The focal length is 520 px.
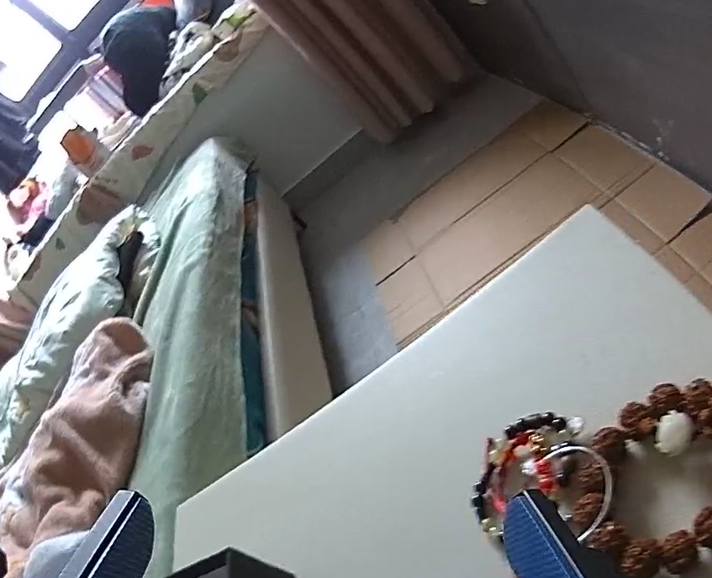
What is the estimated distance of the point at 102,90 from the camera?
2135 millimetres

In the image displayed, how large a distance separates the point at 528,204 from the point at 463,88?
75.2cm

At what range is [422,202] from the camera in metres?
1.365

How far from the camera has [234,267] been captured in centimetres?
97.8

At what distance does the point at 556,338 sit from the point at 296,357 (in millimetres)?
681

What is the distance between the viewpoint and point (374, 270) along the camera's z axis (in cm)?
132.0

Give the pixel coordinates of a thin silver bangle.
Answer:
(607,496)

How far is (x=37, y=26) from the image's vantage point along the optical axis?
204.2cm

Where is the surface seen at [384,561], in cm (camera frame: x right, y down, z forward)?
(1.8, 15.4, 26.5)

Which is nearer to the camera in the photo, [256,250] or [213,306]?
[213,306]

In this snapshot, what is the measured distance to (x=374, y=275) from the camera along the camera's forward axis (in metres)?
1.308

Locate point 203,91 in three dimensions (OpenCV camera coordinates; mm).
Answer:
(-483, -659, 1564)

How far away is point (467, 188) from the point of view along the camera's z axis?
1270mm

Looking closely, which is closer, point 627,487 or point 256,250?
point 627,487

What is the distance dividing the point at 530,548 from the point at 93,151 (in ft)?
6.438

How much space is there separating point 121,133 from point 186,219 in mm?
1385

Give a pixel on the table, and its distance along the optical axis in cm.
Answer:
[403, 538], 26.8 cm

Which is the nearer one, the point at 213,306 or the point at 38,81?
the point at 213,306

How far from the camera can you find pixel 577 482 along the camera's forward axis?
21.3 centimetres
